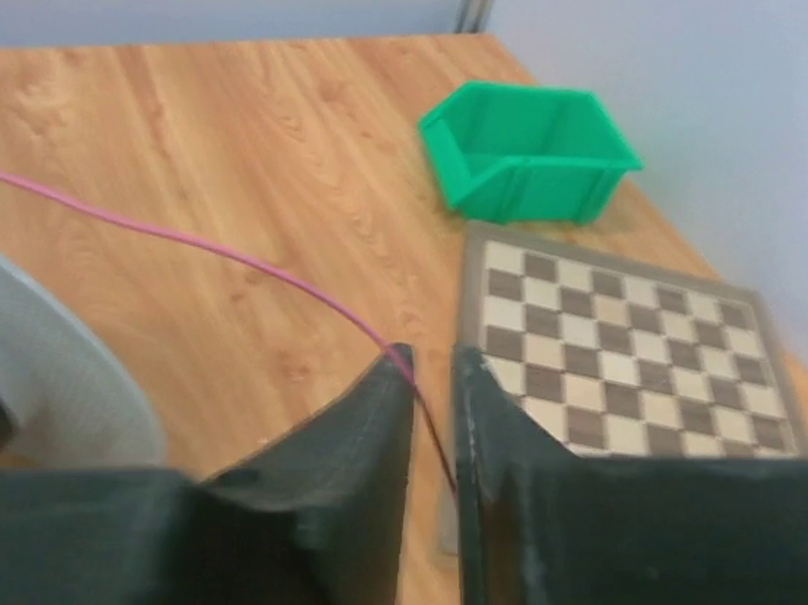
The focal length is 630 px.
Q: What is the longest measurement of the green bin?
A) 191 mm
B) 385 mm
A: A)
